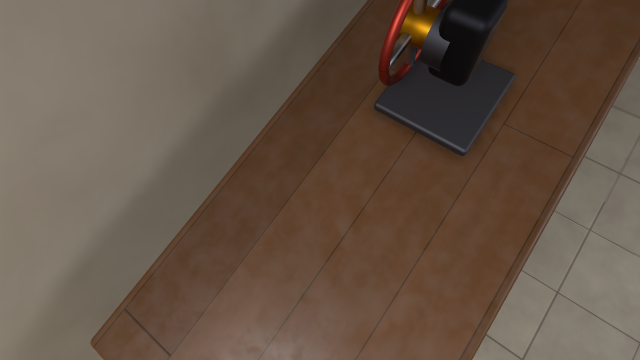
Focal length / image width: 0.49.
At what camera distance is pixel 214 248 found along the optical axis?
671mm

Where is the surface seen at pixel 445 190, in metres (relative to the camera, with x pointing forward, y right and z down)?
(0.646, 0.250, 0.021)

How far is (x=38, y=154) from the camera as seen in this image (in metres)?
0.58

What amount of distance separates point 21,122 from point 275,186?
17.29 inches

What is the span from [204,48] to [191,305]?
563 mm

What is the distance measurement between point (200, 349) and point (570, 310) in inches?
54.03

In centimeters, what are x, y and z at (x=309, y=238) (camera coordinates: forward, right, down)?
(65.1, -2.1, 11.8)

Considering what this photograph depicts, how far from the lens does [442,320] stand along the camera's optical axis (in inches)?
22.53

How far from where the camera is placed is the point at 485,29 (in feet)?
1.58

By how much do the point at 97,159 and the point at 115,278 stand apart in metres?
0.43

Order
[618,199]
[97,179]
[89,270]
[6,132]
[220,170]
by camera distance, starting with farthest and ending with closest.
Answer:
[618,199], [220,170], [89,270], [97,179], [6,132]

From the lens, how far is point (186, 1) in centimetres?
65.1

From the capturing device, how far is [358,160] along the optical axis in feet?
2.27

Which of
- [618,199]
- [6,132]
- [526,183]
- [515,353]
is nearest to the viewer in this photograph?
[6,132]

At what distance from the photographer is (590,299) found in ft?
4.13

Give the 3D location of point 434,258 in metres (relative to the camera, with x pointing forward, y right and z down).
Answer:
(0.608, 0.215, 0.147)

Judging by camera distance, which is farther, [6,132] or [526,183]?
[526,183]

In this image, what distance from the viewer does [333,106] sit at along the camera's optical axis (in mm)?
743

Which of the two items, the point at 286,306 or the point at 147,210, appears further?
the point at 147,210

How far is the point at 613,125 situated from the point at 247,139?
5.319 feet

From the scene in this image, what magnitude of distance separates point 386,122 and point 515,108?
269 millimetres

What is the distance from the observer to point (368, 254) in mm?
626

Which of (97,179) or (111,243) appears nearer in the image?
(97,179)
